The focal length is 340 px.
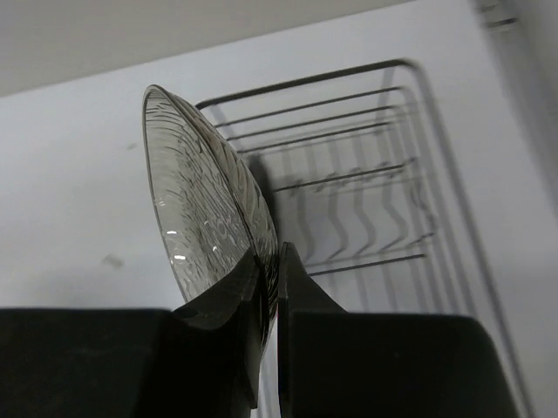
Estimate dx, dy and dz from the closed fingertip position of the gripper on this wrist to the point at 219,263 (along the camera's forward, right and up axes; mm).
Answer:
(27, -29, -10)

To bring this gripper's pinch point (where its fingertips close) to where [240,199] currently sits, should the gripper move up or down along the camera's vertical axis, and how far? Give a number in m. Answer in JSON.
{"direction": "up", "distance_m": 0.022}

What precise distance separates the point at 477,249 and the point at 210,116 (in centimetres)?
38.8

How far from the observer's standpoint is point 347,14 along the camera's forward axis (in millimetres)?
504

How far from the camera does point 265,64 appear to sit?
19.82 inches

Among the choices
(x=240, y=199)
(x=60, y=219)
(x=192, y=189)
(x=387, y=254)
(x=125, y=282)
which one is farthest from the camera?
(x=60, y=219)

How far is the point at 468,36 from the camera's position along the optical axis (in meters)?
0.47

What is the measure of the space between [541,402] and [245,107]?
48.6 cm

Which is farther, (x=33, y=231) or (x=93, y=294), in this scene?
(x=33, y=231)

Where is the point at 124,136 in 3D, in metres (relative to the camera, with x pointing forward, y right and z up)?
(0.505, -0.242, 0.105)

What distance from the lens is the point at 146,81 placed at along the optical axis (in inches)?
20.74

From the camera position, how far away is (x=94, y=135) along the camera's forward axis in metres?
0.51

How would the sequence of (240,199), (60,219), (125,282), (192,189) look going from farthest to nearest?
(60,219) > (125,282) > (192,189) > (240,199)

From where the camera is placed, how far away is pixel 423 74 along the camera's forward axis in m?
0.46

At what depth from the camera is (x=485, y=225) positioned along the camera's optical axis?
1.301 feet

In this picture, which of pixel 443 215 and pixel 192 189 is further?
pixel 443 215

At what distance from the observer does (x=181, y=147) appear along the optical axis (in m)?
0.17

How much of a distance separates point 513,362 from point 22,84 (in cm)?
77.9

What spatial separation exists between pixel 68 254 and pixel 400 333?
1.754 ft

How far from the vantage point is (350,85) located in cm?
47.2

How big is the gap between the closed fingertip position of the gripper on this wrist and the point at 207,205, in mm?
46

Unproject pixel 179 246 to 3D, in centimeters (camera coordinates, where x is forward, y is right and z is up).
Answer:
(20.0, -6.3, -2.3)

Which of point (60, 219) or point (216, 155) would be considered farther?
point (60, 219)

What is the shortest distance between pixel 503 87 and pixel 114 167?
0.54 metres

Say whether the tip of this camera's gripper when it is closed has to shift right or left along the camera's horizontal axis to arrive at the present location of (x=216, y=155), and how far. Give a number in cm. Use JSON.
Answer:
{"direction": "left", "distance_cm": 2.3}

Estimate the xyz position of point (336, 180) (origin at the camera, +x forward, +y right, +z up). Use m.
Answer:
(0.438, 0.063, 0.033)
